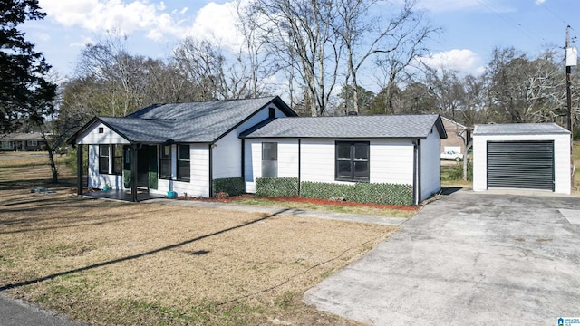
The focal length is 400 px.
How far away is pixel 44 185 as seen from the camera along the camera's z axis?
2244cm

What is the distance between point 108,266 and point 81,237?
9.66 ft

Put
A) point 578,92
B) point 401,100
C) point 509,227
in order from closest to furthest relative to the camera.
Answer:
1. point 509,227
2. point 578,92
3. point 401,100

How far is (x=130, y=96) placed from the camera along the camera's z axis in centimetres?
3170

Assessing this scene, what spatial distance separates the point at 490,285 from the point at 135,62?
43.2 metres

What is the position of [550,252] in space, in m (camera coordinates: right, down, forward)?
(5.53, 1.90, 8.48)

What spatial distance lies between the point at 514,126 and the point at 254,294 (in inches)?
740

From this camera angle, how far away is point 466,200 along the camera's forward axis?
1580cm

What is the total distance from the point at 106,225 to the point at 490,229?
1074cm

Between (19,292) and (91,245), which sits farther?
(91,245)

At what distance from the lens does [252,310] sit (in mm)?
5656

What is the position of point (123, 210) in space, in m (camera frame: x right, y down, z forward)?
(-5.93, 1.70, 14.23)

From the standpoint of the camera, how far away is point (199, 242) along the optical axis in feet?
31.6

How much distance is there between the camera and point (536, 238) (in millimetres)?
9688

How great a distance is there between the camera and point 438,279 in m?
6.87

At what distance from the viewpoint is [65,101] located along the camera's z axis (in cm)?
3778

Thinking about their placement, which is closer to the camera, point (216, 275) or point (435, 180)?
point (216, 275)

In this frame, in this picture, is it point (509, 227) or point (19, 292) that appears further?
point (509, 227)

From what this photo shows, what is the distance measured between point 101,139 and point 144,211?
17.1 feet

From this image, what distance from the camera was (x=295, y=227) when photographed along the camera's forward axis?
11.2 m

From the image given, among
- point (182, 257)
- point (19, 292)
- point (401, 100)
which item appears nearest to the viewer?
point (19, 292)

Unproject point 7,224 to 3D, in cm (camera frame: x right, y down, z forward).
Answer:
(-827, 179, 1170)

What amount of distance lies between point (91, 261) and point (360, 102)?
170 feet
